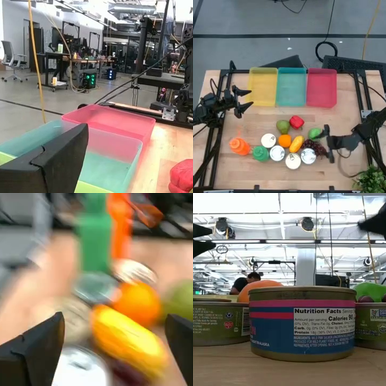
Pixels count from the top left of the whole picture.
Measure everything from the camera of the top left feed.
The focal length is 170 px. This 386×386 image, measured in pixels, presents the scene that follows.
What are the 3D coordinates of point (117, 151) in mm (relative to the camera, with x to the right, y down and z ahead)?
(55, 140, 437)

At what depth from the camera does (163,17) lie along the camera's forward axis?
3.287ft

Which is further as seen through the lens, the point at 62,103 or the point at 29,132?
the point at 62,103

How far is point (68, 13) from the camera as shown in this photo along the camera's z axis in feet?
18.257

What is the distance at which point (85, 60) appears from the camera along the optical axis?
4763 mm

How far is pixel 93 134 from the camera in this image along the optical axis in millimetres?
462

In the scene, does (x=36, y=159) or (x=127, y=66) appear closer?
(x=36, y=159)

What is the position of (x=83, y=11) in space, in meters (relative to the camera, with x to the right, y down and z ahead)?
(-0.382, -2.646, 5.529)

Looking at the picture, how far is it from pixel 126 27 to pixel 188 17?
1848mm

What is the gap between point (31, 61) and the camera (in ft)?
19.332

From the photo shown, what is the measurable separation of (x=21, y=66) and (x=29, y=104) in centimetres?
265.1

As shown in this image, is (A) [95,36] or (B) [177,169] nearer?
(B) [177,169]

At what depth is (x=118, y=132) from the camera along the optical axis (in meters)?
0.601

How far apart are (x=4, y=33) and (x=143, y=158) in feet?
20.136

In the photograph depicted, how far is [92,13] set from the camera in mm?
5559

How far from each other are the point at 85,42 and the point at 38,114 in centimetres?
299.3

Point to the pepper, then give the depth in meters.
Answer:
(188, 174), 0.296 meters

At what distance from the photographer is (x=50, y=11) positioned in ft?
18.175
